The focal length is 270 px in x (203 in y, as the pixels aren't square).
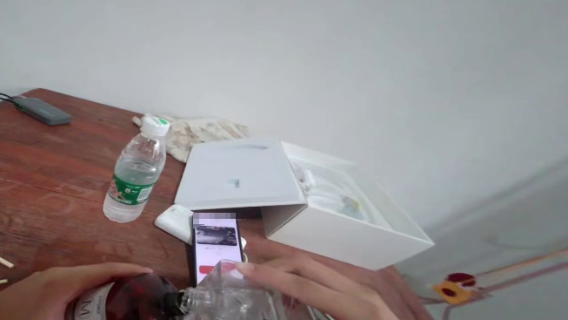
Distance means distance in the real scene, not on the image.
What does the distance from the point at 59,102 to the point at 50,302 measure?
75.3 centimetres

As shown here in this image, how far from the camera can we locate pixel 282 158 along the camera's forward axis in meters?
0.605

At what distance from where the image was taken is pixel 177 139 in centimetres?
67.9

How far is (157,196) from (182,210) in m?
0.083

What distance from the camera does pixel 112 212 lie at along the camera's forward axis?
0.354m

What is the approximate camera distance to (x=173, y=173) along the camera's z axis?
22.14 inches

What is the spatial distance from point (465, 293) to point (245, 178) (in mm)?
1229

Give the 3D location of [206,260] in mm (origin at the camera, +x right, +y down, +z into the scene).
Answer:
(-95, 186, 362)

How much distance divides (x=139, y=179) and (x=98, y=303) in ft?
0.669

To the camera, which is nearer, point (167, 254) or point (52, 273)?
point (52, 273)

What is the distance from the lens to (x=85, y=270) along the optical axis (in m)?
0.175

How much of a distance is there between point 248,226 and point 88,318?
0.373m

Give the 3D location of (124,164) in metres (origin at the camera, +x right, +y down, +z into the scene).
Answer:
(-0.194, 0.002, 0.313)

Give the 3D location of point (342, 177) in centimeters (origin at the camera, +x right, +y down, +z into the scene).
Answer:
(13.1, 6.0, 80.1)

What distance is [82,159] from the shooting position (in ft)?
1.517

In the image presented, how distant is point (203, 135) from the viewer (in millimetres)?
768

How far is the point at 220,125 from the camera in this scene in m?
0.874

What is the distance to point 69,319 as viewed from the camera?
0.158 meters

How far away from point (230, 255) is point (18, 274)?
282 mm
